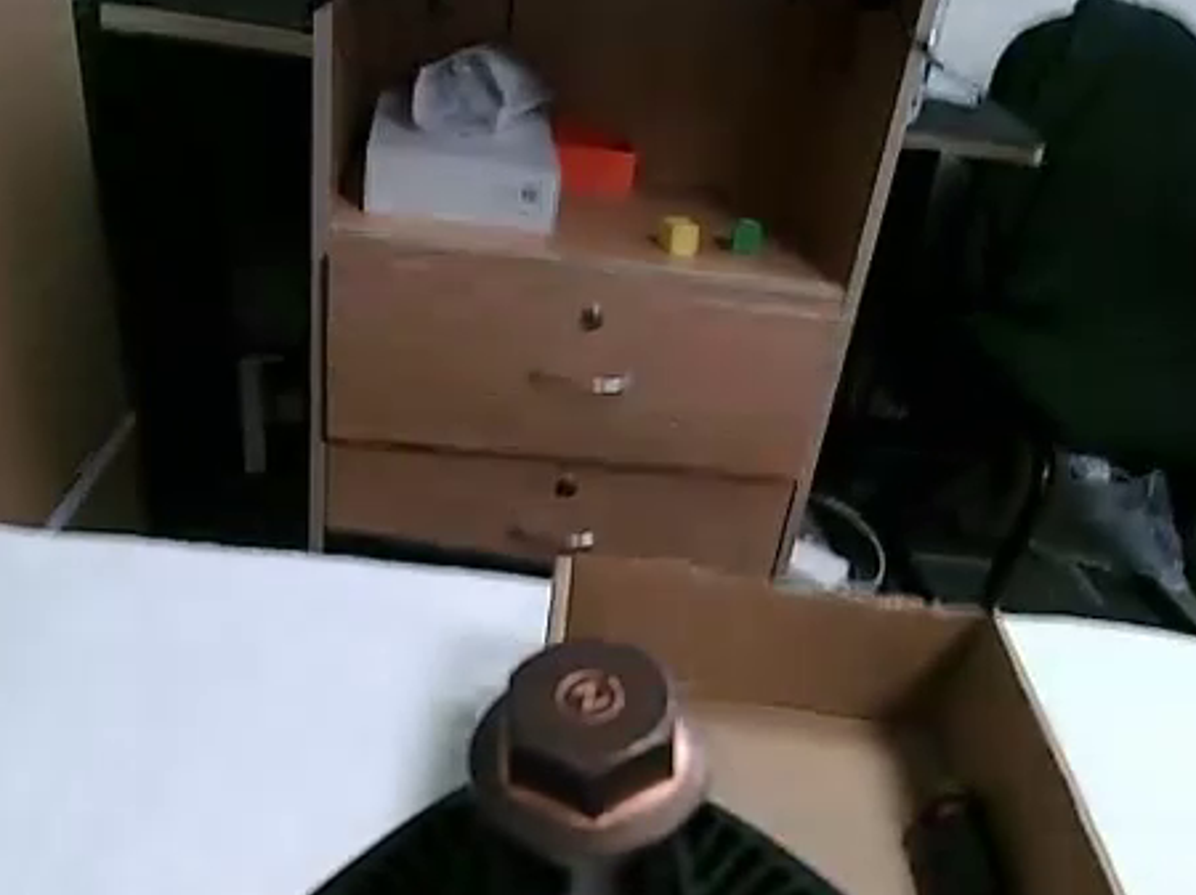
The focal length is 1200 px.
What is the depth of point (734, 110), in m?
1.504
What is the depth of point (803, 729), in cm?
45.4
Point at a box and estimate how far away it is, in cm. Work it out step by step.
Position in the image: (495, 181)
Endpoints: (368, 150), (555, 172)
Apparent size = √((555 − 368)² + (172 − 150)²) = 188 px
Real size ≈ 20.1 cm
Depth = focal length × real size / apparent size = 1200 × 20.1 / 188 = 128.3 cm
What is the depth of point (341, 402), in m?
1.303
